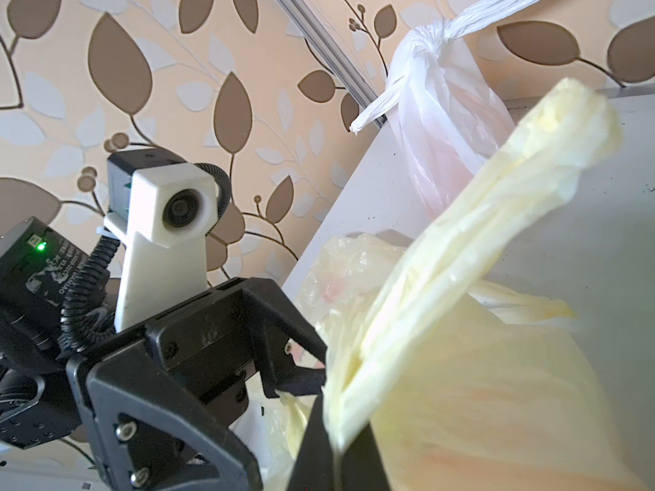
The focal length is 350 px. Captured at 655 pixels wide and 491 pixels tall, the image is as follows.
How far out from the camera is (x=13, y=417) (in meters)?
0.252

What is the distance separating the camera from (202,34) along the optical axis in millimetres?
659

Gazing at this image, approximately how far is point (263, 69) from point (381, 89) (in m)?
0.278

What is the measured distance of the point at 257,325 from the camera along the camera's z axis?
208 mm

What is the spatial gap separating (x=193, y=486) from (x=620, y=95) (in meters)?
0.604

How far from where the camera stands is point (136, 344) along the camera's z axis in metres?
0.158

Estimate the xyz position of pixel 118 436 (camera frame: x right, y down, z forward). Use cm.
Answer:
(-8.1, 6.8, 14.1)

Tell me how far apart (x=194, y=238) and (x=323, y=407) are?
0.399 ft

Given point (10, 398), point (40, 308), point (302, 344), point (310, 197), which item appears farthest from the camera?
point (310, 197)

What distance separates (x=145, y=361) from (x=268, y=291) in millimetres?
76

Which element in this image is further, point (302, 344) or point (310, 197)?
point (310, 197)

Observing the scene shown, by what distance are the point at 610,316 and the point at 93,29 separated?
0.835 metres

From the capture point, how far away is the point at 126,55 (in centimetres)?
61.2

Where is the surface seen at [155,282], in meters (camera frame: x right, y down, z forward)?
(-0.085, 0.016, 0.176)

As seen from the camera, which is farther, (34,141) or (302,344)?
(34,141)

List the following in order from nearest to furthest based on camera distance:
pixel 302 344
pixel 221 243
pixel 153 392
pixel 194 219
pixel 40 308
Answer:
pixel 153 392 → pixel 194 219 → pixel 302 344 → pixel 40 308 → pixel 221 243

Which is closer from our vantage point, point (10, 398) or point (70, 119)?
point (10, 398)

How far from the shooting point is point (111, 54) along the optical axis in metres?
0.601

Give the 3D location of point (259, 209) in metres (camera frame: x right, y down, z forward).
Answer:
(-0.155, -0.080, 0.796)

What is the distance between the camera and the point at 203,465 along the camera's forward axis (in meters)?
0.143

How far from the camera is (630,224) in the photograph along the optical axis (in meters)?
0.360

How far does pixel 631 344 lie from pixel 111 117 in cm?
79.6

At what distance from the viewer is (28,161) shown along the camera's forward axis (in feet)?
1.912
